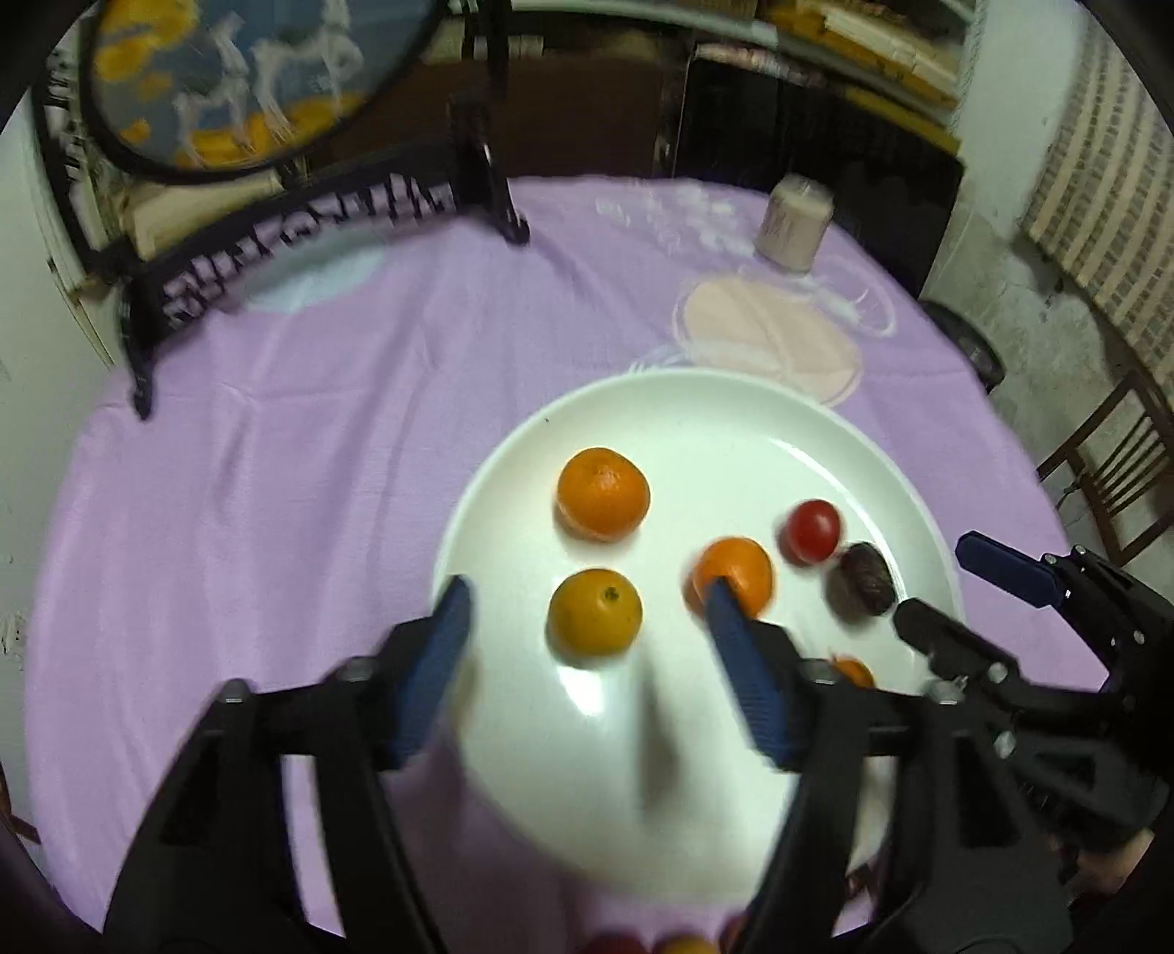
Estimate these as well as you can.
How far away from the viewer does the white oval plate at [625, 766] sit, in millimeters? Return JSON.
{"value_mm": 150}
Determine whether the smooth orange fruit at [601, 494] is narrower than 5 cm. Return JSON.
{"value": true}
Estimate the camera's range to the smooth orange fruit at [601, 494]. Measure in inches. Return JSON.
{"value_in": 7.2}
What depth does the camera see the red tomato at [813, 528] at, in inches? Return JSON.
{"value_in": 7.5}
